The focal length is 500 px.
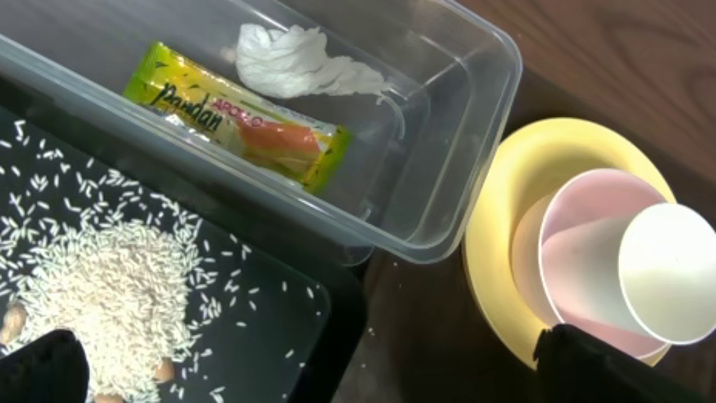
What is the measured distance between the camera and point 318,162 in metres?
0.309

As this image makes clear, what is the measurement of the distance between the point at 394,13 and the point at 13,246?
9.84 inches

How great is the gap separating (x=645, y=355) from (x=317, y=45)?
0.934 ft

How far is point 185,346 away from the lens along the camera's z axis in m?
0.287

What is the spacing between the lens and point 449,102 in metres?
0.313

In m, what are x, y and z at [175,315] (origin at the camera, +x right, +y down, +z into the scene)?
(-0.107, 0.067, 0.287)

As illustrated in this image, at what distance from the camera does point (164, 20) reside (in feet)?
1.013

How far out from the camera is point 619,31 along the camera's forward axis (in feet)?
1.436

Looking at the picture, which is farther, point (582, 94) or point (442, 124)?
point (582, 94)

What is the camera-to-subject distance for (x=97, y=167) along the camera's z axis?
28.3 cm

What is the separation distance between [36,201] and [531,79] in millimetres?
354

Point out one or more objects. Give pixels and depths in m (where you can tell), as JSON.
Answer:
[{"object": "pinkish-white bowl", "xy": [576, 253], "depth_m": 0.318}, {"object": "white cup", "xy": [672, 274], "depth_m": 0.306}, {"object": "yellow-green wrapper", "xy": [235, 115], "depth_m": 0.299}, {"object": "crumpled tissue", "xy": [297, 60], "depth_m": 0.298}, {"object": "clear tub", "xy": [459, 68]}, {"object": "yellow plate", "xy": [506, 238], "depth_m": 0.363}]

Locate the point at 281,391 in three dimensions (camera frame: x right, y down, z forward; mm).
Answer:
(-47, 114, 303)

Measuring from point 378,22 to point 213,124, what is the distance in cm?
11.6

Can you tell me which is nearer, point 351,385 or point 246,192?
point 246,192

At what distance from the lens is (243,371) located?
0.296 m

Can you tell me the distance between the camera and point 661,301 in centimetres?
29.5

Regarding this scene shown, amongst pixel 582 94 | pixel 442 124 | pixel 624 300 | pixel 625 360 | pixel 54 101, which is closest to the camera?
pixel 625 360
